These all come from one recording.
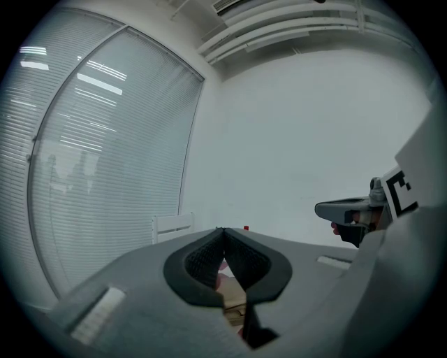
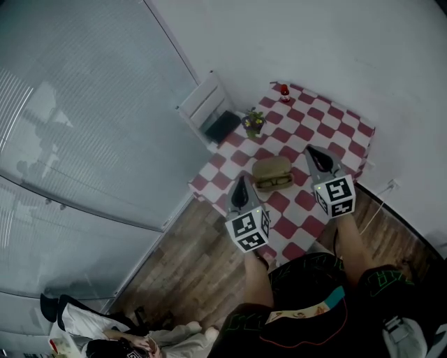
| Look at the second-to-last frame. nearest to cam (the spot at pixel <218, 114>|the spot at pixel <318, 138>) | The spot at pixel <318, 138>. |
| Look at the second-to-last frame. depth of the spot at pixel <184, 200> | 85 cm. |
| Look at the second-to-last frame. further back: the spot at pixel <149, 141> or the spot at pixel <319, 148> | The spot at pixel <149, 141>. |
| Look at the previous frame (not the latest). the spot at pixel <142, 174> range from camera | 60 cm. |
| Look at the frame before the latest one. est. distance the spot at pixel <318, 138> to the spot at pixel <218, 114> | 104 cm. |
